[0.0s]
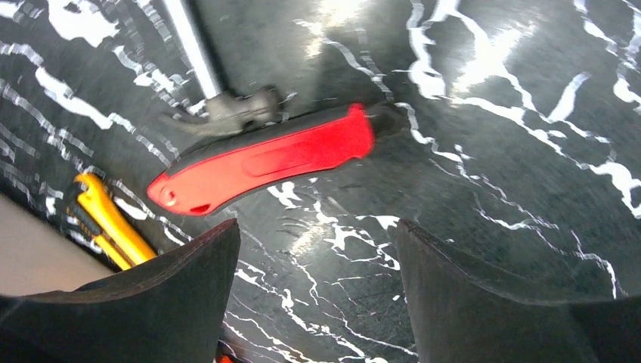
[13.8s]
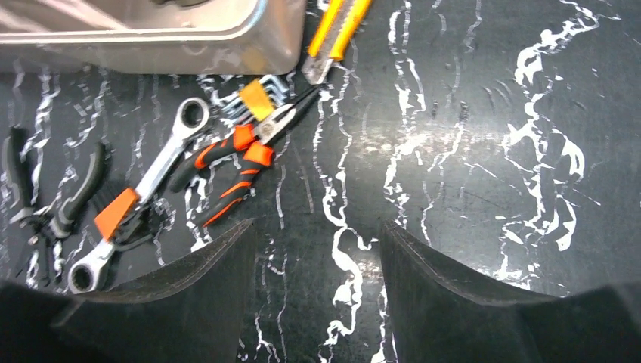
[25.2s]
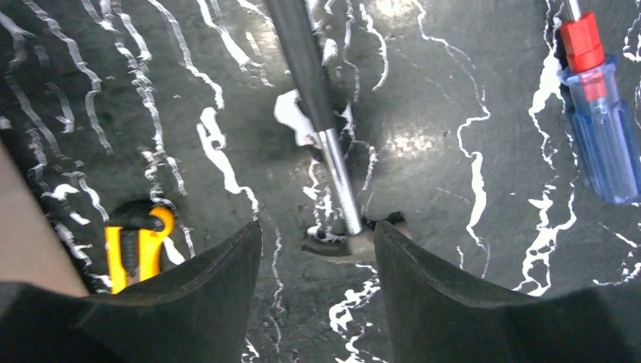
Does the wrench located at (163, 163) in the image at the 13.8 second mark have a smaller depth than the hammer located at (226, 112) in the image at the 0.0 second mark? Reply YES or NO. NO
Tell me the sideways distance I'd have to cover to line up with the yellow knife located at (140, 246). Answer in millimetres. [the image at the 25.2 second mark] 104 millimeters left
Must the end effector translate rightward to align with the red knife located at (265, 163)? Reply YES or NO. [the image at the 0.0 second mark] NO
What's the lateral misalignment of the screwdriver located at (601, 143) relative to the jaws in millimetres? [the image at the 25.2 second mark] 149 millimeters right
